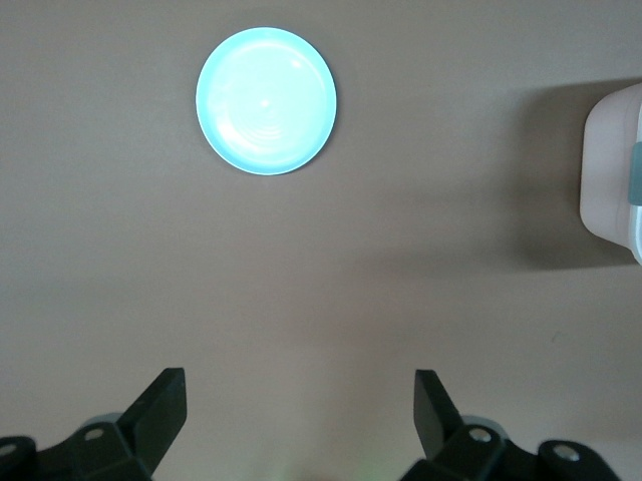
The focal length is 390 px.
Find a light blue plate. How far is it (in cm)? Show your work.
Pixel: (266, 92)
Opposite edges: (233, 35), (299, 167)
Size in the image = sqrt((299 - 233)^2 + (167 - 35)^2) = 148 px
Real size: about 18.6 cm
Distance = focal length * real size / size in the image = 390 * 18.6 / 148 = 49.0 cm
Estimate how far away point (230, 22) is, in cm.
50.6
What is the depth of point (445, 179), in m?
0.545
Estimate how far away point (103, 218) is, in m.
0.563
